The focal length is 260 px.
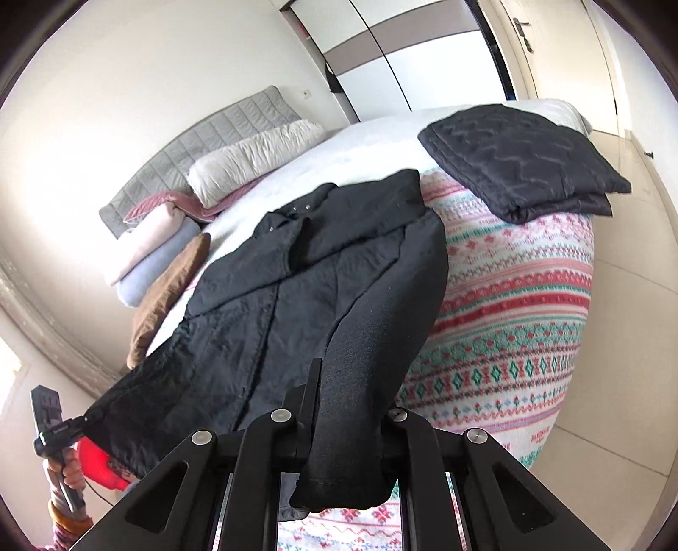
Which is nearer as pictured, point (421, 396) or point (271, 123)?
point (421, 396)

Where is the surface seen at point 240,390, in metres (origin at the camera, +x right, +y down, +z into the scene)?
(-0.138, 0.135, 0.324)

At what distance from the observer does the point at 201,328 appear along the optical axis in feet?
1.608

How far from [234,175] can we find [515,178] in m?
1.442

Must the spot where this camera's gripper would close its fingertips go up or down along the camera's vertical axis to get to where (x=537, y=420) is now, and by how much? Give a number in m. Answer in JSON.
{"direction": "down", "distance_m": 0.071}

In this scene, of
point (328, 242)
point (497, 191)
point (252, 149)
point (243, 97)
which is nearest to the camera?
point (497, 191)

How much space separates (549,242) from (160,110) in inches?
91.28

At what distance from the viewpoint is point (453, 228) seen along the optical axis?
371 millimetres

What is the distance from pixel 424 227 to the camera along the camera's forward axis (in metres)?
0.353

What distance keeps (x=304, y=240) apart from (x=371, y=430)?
454 millimetres

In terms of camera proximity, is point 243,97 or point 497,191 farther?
point 243,97

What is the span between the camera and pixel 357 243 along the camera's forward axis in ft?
1.420

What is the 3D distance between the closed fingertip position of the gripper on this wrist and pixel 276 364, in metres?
0.225

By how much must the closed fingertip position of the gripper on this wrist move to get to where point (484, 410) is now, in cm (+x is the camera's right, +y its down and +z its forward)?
(12.2, 6.4, 5.1)

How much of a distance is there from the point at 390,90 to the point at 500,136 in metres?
2.063

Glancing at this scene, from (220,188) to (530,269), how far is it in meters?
1.511

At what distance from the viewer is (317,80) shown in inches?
78.72

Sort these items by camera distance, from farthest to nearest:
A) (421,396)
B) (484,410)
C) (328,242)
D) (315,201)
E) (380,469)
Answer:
(315,201), (328,242), (421,396), (484,410), (380,469)

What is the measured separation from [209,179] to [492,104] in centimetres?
140.9

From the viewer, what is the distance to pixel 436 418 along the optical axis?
0.648 feet

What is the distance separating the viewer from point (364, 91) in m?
1.959

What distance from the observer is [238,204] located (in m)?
1.304

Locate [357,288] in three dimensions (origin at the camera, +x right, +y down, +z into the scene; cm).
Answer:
(2.3, -0.5, 35.7)

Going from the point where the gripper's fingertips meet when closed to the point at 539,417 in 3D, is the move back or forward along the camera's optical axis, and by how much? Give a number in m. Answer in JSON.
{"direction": "forward", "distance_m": 0.024}

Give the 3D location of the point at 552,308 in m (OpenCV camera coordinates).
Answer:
(0.225, 0.017, 0.208)

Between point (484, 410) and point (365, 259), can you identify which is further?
point (365, 259)

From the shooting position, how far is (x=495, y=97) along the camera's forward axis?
4.096ft
